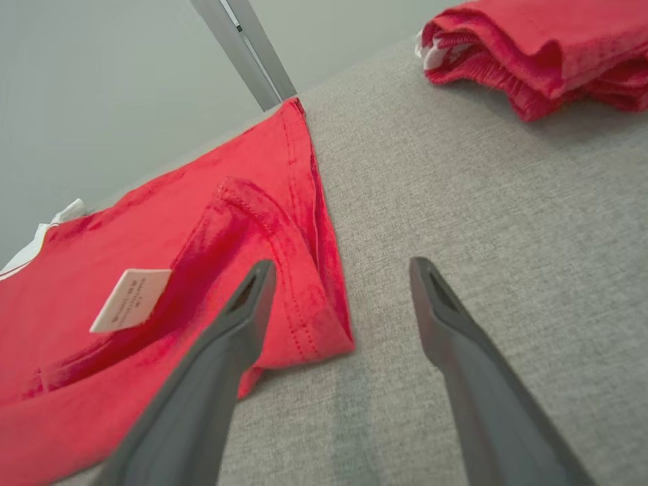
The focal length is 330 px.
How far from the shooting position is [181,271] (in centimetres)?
16.2

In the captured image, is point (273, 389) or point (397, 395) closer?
point (397, 395)

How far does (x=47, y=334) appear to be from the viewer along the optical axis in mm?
240

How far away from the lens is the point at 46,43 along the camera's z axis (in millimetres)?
512

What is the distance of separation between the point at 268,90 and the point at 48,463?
597mm

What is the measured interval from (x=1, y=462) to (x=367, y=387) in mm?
188

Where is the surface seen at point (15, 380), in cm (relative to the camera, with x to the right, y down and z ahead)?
(-20.4, 9.1, 21.5)

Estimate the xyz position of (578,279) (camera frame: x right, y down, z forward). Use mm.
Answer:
(89, 13, 113)

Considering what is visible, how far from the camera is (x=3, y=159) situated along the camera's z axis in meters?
0.637

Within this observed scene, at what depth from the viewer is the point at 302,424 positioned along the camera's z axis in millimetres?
125

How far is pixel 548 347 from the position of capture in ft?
0.349

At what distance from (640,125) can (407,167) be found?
102 millimetres

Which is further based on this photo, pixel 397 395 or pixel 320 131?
pixel 320 131

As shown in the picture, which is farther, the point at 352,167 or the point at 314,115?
the point at 314,115

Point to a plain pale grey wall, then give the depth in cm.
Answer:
(32,102), 57.2 cm

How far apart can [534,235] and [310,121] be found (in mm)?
191

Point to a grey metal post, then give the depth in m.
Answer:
(246, 58), 0.566 m

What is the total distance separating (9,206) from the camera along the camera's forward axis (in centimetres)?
71.5

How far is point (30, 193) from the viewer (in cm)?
69.7
